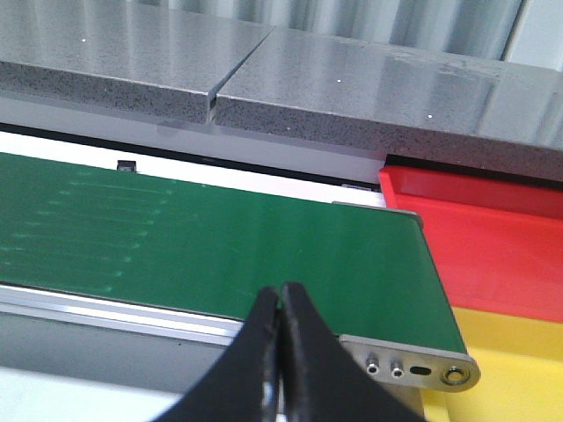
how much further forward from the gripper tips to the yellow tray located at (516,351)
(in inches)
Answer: About 7.0 in
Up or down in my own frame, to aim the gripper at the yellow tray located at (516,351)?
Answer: Down
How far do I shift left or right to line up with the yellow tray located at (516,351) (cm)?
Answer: Right 18.0 cm
